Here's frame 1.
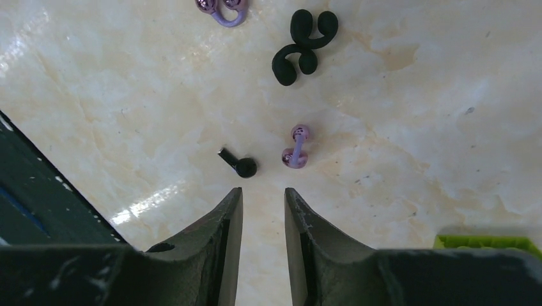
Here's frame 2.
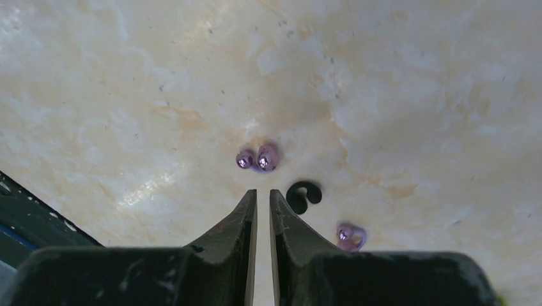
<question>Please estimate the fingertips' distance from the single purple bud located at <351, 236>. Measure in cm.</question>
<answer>Distance from the fingertips to the single purple bud located at <351, 236>: 11.9 centimetres.</answer>
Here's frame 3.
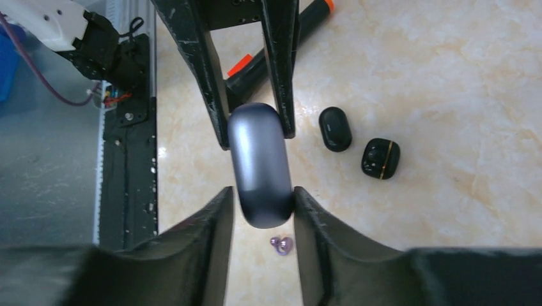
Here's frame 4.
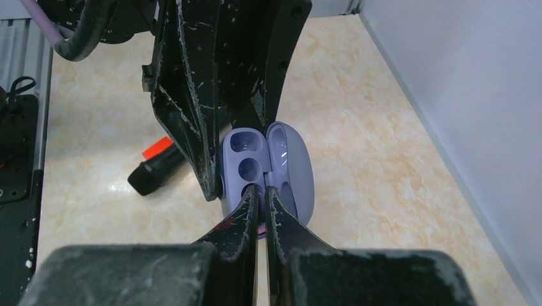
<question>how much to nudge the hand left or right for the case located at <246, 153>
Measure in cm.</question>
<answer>The lateral move that lines the hand up with the case located at <246, 153> is 1.0 centimetres to the left.</answer>
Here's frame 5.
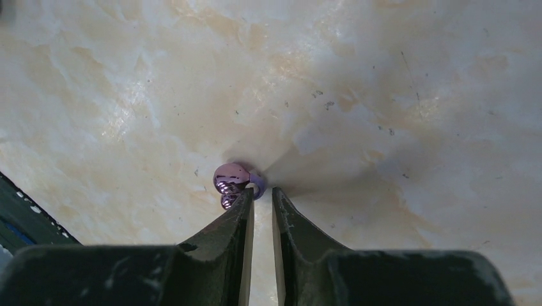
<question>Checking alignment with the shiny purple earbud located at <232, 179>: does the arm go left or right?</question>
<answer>Compared with the jaws, the shiny purple earbud located at <232, 179> is off to the left.</answer>
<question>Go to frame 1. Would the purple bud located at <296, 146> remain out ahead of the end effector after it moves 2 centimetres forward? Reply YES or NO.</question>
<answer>YES.</answer>
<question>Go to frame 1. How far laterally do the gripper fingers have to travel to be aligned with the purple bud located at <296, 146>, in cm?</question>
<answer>The side-to-side move that centers the gripper on the purple bud located at <296, 146> is 2.1 centimetres to the right.</answer>
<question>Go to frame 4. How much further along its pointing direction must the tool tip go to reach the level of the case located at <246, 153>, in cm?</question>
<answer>The remaining forward travel before the fingers are even with the case located at <246, 153> is 1.9 centimetres.</answer>
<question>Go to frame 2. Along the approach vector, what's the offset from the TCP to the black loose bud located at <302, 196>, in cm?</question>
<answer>The fingertips would draw even with the black loose bud located at <302, 196> after a forward move of 3.2 centimetres.</answer>
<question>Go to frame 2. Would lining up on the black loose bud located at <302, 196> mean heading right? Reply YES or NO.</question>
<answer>YES.</answer>
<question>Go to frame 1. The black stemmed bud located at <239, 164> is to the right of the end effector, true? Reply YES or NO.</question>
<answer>NO.</answer>
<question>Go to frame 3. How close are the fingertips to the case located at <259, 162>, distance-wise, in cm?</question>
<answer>Distance from the fingertips to the case located at <259, 162>: 3.4 centimetres.</answer>
